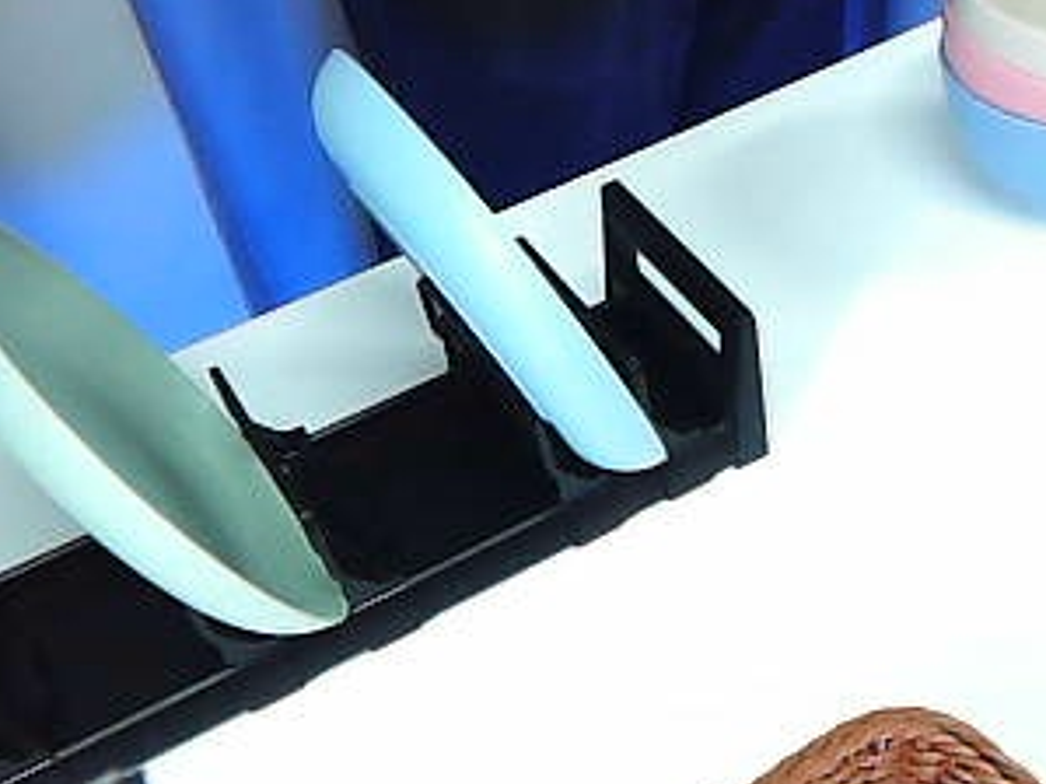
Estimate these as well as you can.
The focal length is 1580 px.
Prompt: Width of the blue plate at (477, 253) greater than 2 cm? Reply YES or NO.
Response: YES

Prompt: Depth estimate for the green plate at (127, 432), please.
Response: 56.0 cm

Prompt: Compute the real length of the blue plate at (477, 253).
Response: 19.1 cm

Prompt: Let me know the depth of the blue plate at (477, 253).
Response: 53.7 cm

